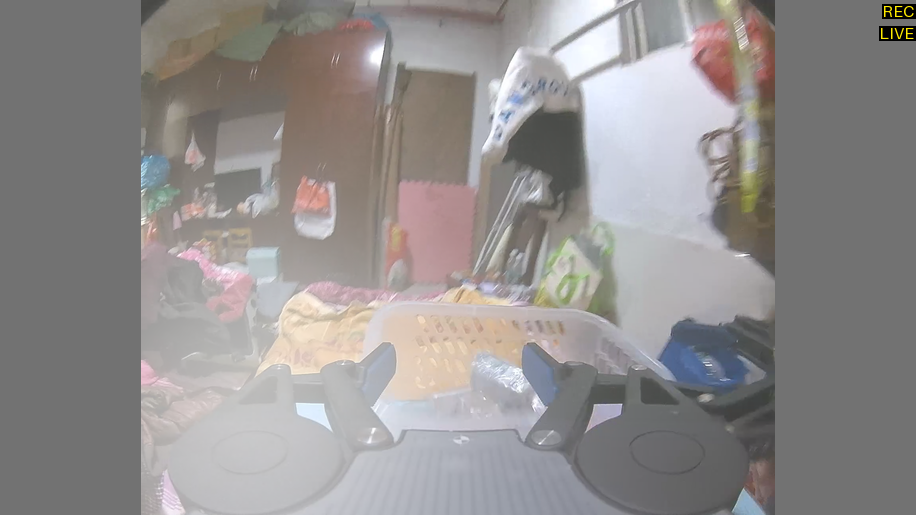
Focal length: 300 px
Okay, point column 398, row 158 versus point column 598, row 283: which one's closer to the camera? point column 598, row 283
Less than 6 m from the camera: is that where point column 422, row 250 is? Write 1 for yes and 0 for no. 1
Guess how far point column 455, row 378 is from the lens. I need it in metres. 0.35
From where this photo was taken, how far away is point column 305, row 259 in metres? 2.19
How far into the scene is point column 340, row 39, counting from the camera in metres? 1.64
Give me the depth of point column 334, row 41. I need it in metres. 1.63
